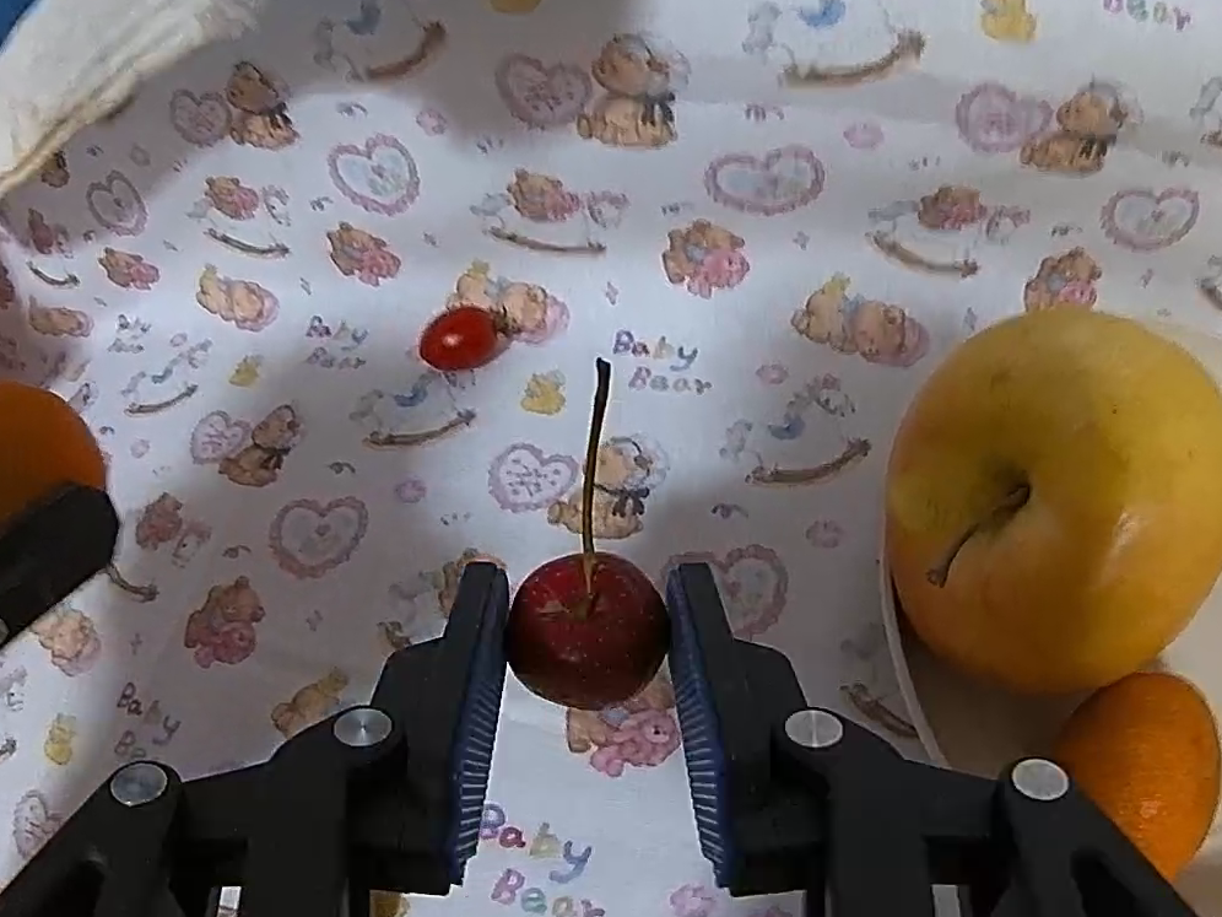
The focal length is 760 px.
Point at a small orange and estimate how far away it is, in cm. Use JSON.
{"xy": [1141, 744], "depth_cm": 11.0}
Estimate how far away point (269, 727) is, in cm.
19.1
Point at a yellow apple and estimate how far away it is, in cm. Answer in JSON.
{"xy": [1066, 462], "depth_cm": 12.4}
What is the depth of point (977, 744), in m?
0.143
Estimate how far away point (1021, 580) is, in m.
0.125
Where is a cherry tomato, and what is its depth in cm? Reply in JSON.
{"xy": [460, 340], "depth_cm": 26.5}
